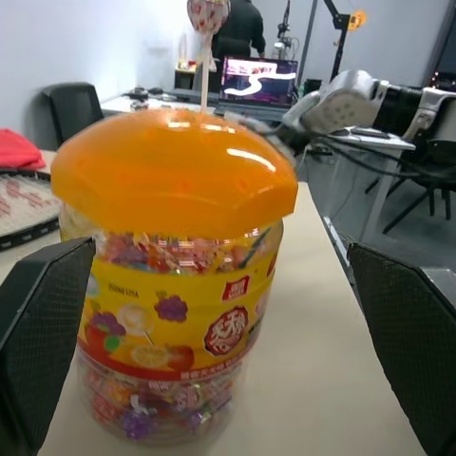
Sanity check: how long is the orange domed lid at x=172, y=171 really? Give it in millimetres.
118 millimetres.
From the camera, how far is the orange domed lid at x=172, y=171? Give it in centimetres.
It's 15.9 centimetres away.
